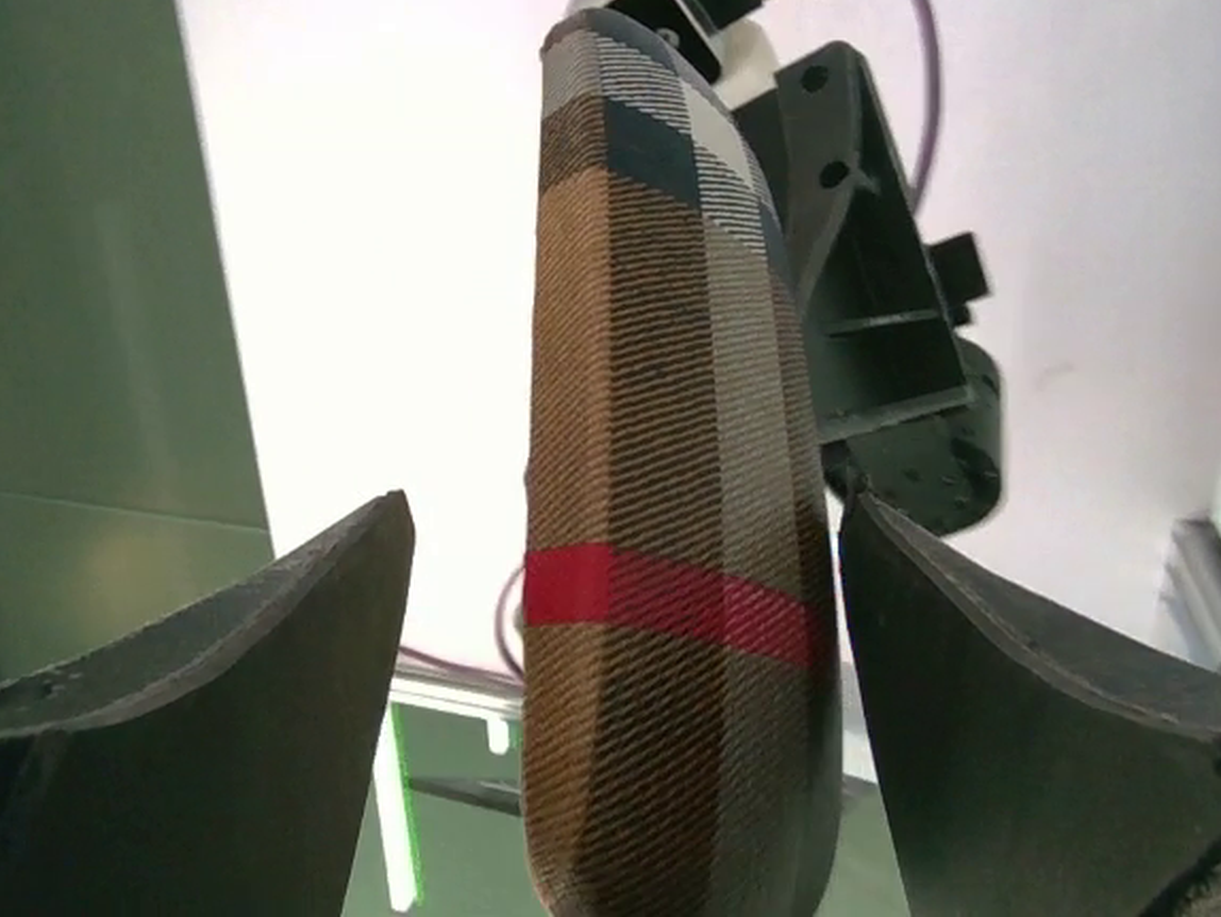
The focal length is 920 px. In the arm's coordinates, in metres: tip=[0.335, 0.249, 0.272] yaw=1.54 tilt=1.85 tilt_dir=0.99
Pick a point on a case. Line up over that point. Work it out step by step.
Case: pixel (671, 535)
Spot straight below the gripper: right of the picture
Offset right in the picture: about -0.038 m
Offset up in the picture: about -0.018 m
Picture right, in the arm's axes = (cos(yaw), sin(yaw)) = (cos(1.54), sin(1.54)) = (0.031, 1.000)
Picture up, in the arm's axes = (-sin(yaw), cos(yaw)) = (-1.000, 0.031)
Move = offset right * picture right + offset up * picture up = -0.038 * (0.031, 1.000) + (-0.018) * (-1.000, 0.031) = (0.017, -0.039) m
Target = tip + move = (0.335, 0.249) + (0.017, -0.039) = (0.352, 0.210) m
Distance to move = sqrt(0.017^2 + (-0.039)^2) = 0.043 m
Already lined up (within 0.02 m)? 0.043 >= 0.02, so no
